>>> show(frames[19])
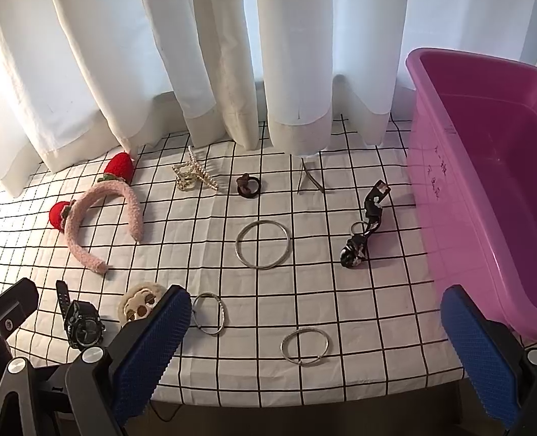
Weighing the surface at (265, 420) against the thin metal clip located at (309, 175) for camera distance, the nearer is the thin metal clip located at (309, 175).
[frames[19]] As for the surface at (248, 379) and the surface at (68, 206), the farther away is the surface at (68, 206).
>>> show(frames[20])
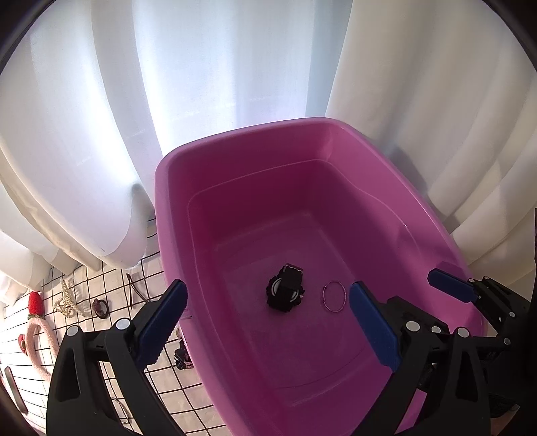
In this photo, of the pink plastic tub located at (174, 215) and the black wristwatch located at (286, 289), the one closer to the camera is the pink plastic tub.
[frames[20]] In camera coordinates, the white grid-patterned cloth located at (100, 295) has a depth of 26.9 centimeters.
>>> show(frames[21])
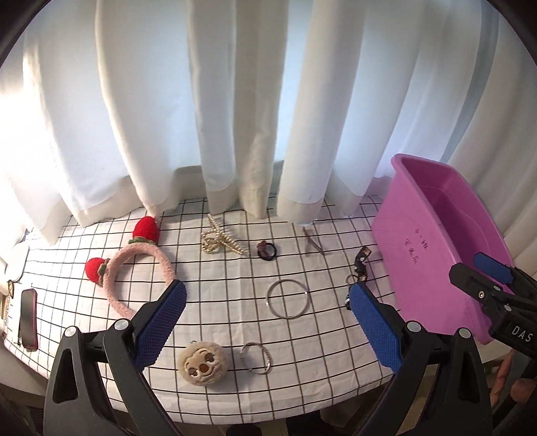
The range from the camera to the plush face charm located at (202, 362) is 21.7 centimeters.
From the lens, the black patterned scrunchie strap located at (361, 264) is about 35.8 centimeters away.
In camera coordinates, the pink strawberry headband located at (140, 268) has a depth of 33.6 centimeters.
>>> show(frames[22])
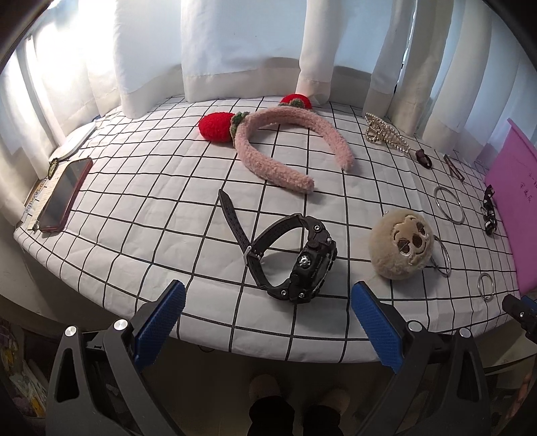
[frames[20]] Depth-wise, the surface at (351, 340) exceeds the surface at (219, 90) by 4.8 centimeters.
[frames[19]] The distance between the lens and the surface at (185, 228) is 44.0 centimeters.
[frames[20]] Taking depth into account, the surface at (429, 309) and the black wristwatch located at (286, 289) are 19.7 centimeters apart.
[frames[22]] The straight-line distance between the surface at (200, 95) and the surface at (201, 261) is 35.2 centimeters.
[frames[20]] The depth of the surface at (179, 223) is 17.5 centimeters.
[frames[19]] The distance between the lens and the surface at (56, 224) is 45.3 centimeters.
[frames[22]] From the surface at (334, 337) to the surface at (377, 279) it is 6.8 centimeters.
